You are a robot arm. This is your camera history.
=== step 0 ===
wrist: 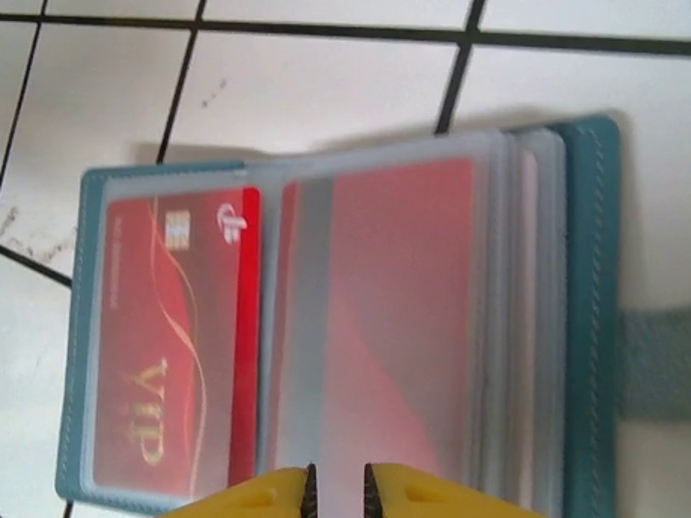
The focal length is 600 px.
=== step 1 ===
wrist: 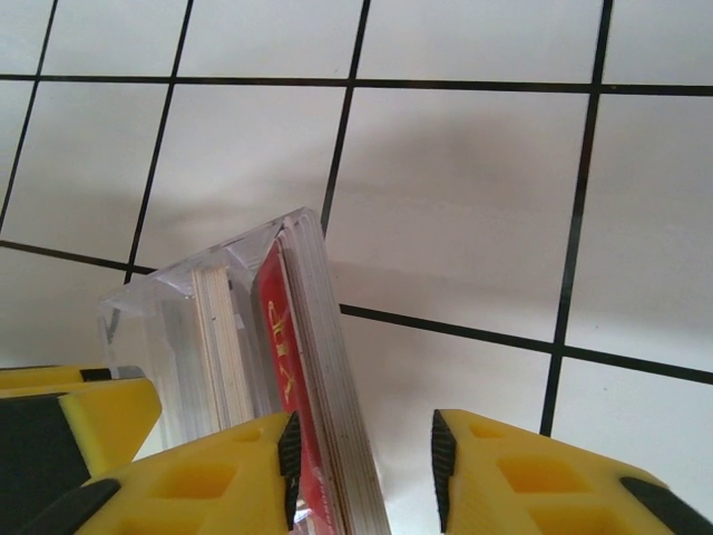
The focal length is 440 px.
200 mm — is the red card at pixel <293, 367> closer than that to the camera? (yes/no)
yes

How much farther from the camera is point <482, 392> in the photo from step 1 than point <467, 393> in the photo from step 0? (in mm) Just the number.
43

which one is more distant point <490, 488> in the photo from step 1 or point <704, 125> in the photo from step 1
point <704, 125> in the photo from step 1

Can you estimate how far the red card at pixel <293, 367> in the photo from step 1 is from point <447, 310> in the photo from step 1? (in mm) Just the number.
76

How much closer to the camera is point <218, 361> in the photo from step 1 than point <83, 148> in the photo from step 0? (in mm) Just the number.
96

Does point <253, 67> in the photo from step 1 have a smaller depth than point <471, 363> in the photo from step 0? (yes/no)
no

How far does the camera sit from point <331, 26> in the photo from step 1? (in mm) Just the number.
203

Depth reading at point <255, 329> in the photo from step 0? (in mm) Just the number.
158

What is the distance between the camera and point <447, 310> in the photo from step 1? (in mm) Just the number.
173

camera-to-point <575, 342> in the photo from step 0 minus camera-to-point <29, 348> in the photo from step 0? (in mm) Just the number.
-105

